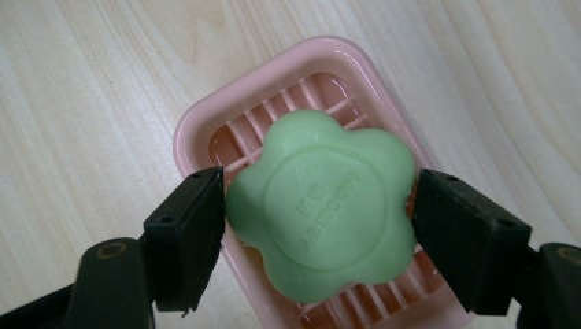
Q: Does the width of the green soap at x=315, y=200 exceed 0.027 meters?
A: yes
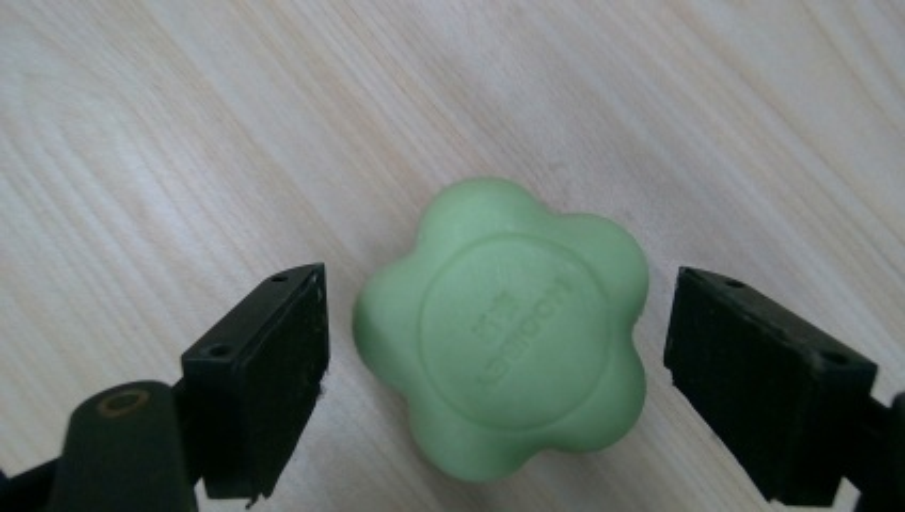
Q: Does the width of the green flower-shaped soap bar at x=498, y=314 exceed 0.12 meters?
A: no
